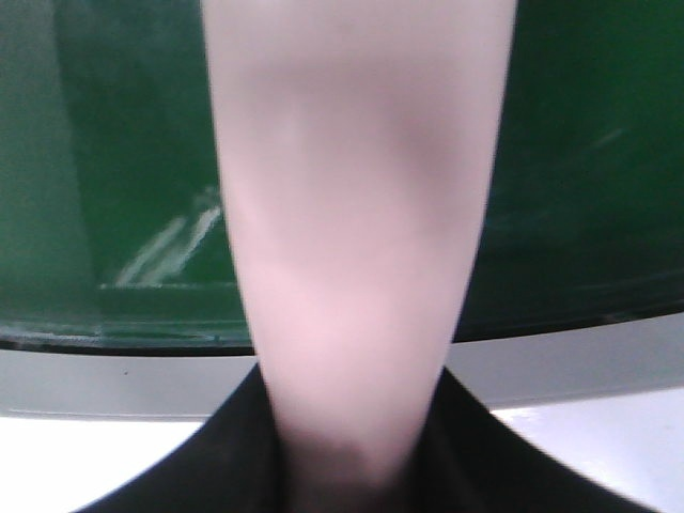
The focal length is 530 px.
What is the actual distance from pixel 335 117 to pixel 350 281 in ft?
0.074

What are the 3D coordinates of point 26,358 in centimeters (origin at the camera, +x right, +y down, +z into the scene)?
(-9.6, 3.7, 16.2)

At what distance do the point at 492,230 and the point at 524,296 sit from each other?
0.078 ft

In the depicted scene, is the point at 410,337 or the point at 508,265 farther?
the point at 508,265

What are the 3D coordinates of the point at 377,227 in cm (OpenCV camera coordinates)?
(0.5, -0.1, 7.3)

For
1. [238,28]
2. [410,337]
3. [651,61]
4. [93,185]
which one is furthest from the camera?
[93,185]

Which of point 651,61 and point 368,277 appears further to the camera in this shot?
point 651,61

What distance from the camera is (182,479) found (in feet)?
0.213

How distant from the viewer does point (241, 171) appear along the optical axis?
0.074m

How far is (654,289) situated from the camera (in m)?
0.176

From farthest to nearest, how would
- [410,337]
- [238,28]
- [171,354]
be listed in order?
[171,354]
[410,337]
[238,28]

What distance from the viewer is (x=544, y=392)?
0.151 m

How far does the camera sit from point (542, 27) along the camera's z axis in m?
0.136

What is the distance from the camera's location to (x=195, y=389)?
0.611 feet

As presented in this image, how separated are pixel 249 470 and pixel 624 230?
0.139 m

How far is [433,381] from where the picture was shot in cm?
9.2

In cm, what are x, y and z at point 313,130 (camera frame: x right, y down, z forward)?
(-0.4, -1.4, 6.9)

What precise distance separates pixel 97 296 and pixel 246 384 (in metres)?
0.137

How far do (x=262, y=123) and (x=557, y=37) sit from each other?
9.7cm

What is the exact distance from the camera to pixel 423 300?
3.05 inches

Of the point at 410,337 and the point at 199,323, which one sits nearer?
the point at 410,337

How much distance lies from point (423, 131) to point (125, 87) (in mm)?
120

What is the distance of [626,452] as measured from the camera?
16.3 centimetres
